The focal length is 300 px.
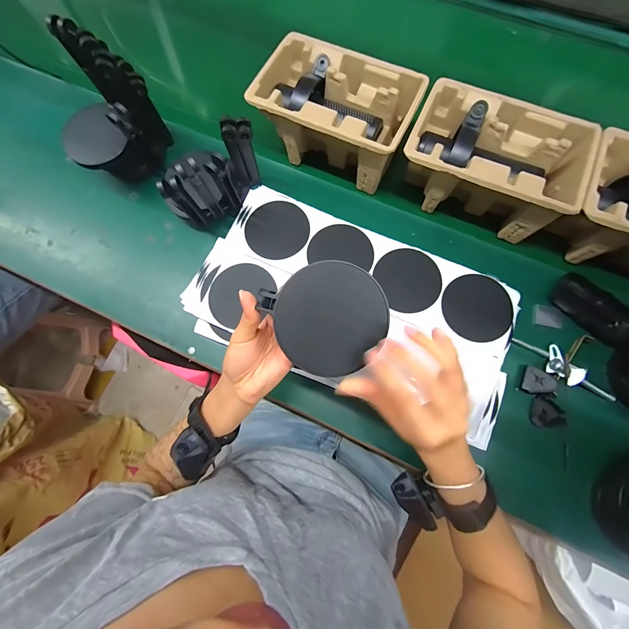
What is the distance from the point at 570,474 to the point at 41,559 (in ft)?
1.749

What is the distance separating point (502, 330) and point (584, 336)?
0.111m

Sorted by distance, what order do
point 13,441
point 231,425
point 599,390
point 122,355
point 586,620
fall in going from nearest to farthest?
point 231,425 < point 599,390 < point 586,620 < point 13,441 < point 122,355

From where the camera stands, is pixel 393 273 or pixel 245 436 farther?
pixel 245 436

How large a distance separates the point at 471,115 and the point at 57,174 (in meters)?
0.679

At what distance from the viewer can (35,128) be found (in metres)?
0.551

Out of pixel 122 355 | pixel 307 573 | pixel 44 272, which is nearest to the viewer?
pixel 307 573

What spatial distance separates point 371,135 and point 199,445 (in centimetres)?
45.7

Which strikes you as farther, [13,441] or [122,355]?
[122,355]

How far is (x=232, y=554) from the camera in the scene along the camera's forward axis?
0.235 m

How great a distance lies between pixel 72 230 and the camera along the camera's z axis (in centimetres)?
48.2

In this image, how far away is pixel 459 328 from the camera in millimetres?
396

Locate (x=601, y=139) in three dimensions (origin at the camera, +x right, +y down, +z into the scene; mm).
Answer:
(368, -224, 380)

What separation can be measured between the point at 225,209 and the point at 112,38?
0.927 meters

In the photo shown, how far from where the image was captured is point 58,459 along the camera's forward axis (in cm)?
73.6

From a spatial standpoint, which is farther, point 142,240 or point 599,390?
point 142,240

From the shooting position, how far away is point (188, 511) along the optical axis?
0.869ft

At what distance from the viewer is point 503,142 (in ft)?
1.368

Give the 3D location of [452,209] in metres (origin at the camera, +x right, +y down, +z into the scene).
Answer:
(0.232, -0.175, 0.497)

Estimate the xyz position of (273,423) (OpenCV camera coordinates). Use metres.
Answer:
(-0.071, 0.187, 0.507)

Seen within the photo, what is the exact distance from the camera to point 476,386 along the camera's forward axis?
37.8cm

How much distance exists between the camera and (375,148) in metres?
0.393

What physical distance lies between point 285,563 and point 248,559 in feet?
0.099
